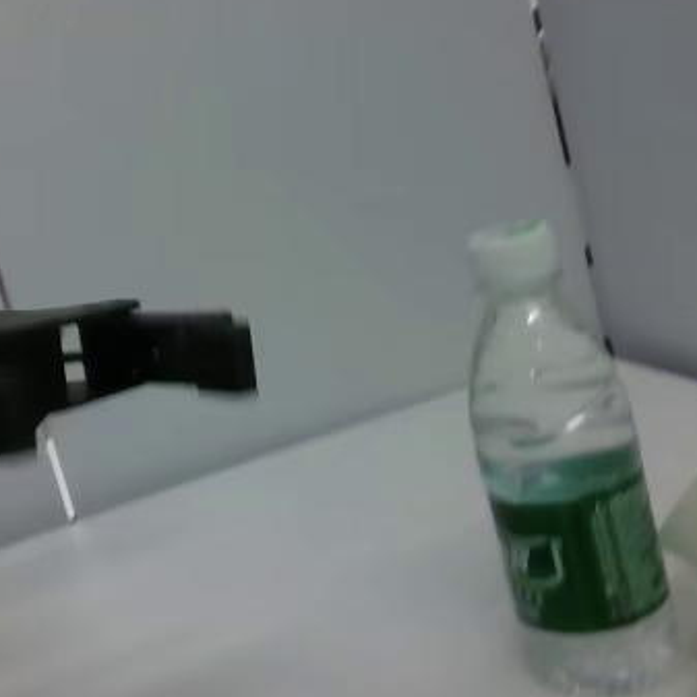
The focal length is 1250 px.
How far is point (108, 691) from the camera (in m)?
0.572
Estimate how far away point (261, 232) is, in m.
0.842
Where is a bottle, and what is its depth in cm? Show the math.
Pixel: (551, 414)
Opposite edges: (511, 226), (609, 694)
Size in pixels = √((609 - 511)² + (694 - 226)²) = 478 px
Real size ≈ 17.8 cm
Distance = focal length × real size / size in pixels = 1250 × 17.8 / 478 = 46.5 cm
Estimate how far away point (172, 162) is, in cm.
81.9
